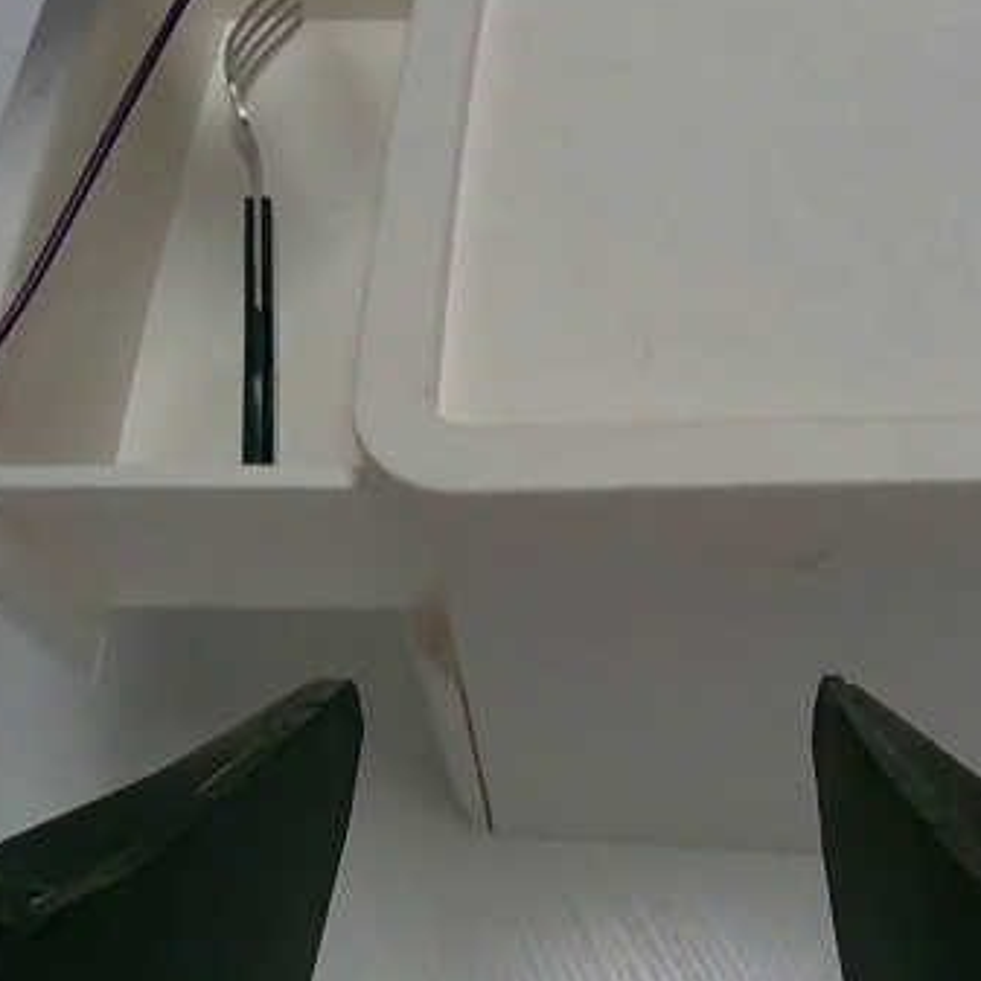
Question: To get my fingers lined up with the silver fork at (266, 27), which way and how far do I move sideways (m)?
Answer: 0.120 metres to the left

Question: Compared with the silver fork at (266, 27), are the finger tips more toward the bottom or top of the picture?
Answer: bottom

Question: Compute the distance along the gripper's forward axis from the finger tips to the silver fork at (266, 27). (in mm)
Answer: 308 millimetres

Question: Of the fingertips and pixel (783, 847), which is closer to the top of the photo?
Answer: the fingertips

